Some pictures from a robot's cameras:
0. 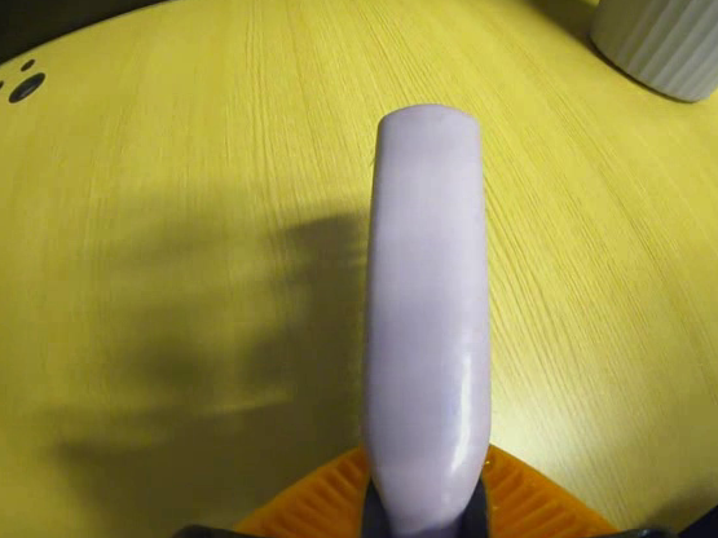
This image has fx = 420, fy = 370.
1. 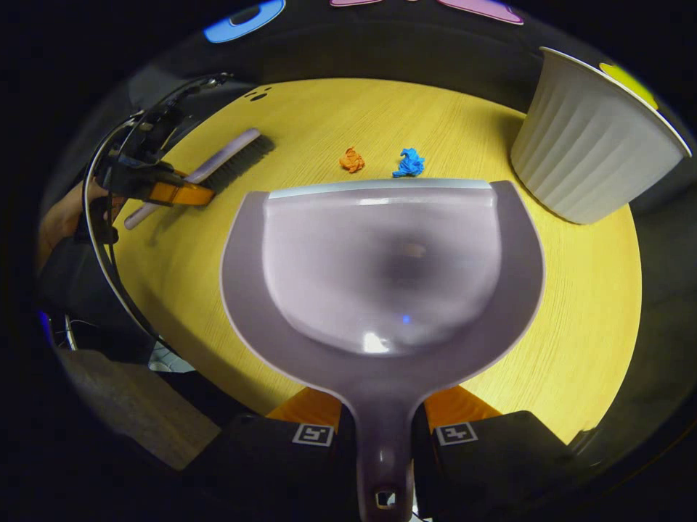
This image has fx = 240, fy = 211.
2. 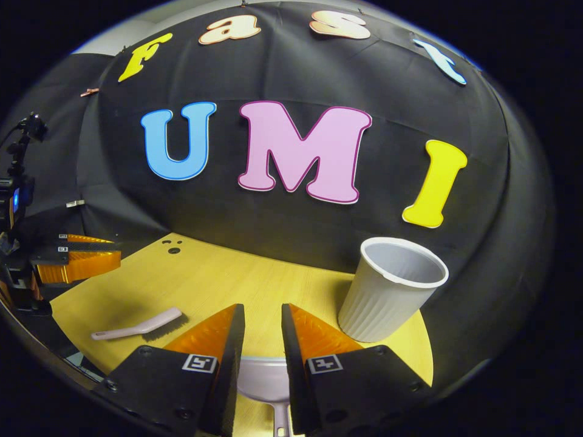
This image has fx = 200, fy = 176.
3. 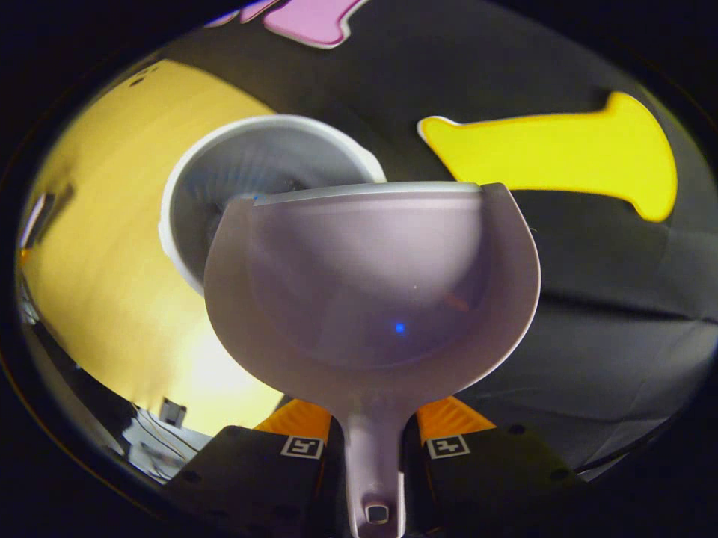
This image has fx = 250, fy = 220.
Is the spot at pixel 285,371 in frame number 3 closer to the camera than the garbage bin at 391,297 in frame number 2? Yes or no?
yes
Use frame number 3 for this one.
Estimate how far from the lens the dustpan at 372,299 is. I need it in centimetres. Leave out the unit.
15.7
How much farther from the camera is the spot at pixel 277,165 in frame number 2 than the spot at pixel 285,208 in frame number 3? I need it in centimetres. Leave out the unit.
36.7
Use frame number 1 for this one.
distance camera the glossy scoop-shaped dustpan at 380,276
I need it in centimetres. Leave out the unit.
15.6
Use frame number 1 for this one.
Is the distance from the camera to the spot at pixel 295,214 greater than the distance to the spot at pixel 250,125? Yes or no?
no
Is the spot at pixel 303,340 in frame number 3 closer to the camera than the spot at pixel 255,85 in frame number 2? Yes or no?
yes
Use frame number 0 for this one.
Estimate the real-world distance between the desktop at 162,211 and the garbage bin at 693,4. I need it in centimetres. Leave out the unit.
43.3
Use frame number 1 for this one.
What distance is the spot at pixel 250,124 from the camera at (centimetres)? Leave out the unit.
40.3
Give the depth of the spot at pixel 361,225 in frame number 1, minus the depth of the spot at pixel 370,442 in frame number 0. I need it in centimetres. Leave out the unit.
6.4
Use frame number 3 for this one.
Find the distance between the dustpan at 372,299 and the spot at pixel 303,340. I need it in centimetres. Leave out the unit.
5.6
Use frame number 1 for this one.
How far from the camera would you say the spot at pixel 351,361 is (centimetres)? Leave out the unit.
13.2
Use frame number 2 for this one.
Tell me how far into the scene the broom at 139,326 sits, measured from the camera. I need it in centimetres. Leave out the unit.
27.5
